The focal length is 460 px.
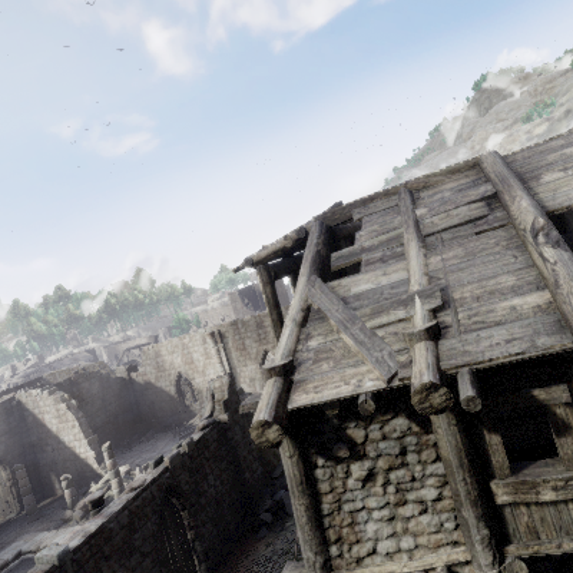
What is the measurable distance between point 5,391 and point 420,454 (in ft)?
145

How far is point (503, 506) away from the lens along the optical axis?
693cm

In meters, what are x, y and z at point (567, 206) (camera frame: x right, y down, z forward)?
(5.04, -1.43, 7.75)

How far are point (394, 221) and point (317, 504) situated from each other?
586 cm

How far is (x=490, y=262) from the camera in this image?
760cm

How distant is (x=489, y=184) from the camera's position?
30.7 ft

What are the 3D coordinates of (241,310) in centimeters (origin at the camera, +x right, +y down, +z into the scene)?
(-630, 312, 6816)

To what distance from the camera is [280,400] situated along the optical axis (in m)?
7.42

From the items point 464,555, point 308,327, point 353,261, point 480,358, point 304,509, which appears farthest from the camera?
point 353,261

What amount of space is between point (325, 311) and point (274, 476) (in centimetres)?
1476

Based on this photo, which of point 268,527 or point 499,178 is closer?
point 499,178

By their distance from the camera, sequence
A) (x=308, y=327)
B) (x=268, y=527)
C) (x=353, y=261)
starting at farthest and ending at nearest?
(x=268, y=527)
(x=353, y=261)
(x=308, y=327)

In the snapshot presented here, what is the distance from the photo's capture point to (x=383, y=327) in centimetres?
764

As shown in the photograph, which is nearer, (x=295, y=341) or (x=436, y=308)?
(x=436, y=308)

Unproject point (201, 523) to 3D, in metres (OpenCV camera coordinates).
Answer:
(-2.86, 8.10, 17.21)

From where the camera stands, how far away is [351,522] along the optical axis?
303 inches

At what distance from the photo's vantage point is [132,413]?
4154 cm

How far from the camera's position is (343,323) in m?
8.07

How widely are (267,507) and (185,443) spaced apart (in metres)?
4.43

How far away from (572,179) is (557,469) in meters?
5.20

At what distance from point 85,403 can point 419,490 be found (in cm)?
3548

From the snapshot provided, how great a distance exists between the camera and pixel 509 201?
8314 millimetres

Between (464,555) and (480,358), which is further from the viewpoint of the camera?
(464,555)
